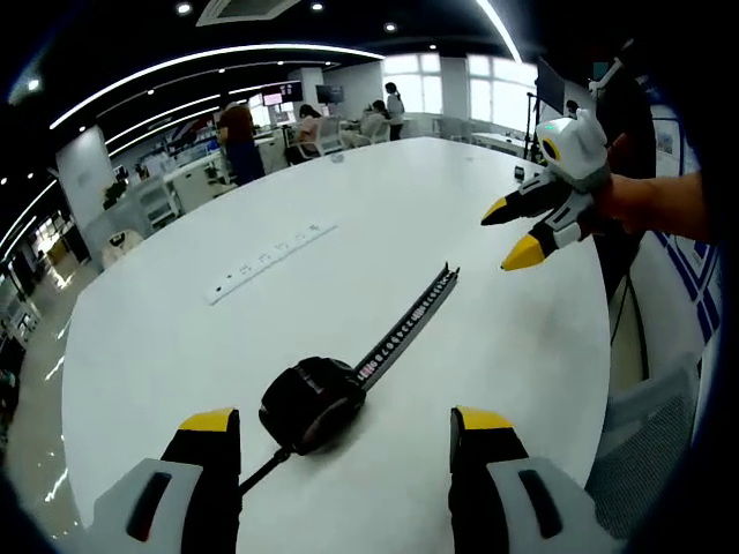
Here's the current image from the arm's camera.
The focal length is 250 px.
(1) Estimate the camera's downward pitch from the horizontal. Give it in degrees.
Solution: 40
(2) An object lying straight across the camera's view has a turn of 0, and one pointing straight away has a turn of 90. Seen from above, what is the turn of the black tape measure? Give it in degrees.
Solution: 49
